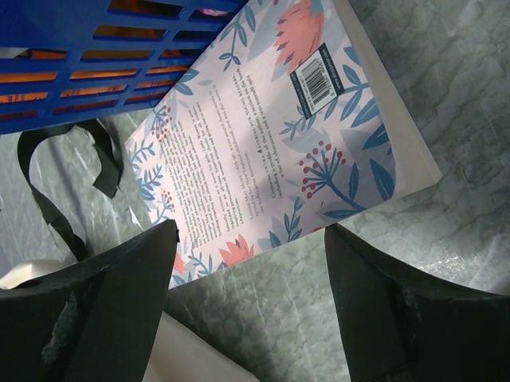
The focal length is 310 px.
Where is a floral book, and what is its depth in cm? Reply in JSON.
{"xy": [285, 134], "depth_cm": 16.4}
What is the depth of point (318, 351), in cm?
21.9
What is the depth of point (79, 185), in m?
0.380
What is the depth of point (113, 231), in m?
0.354
